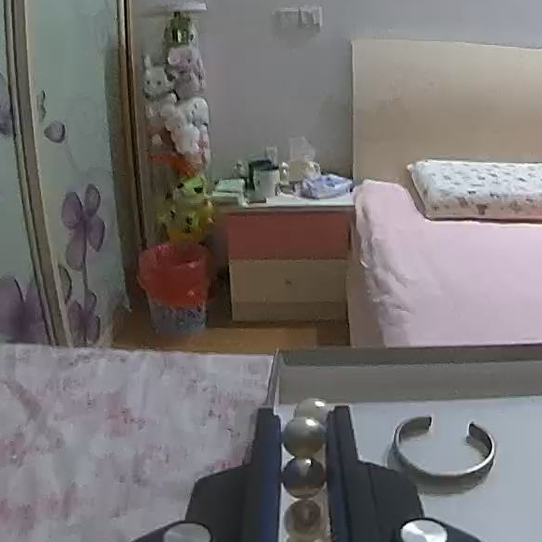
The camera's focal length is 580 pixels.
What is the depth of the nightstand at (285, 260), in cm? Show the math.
True size ≈ 45.6 cm
Edge pixels: (285, 195), (285, 320)
Apparent size = 320 - 195 = 125 px
Distance from the camera = focal length * true size / apparent size = 580 * 45.6 / 125 = 211.6 cm
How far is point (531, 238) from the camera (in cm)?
161.0
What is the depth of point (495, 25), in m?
1.992
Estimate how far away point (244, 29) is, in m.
2.035
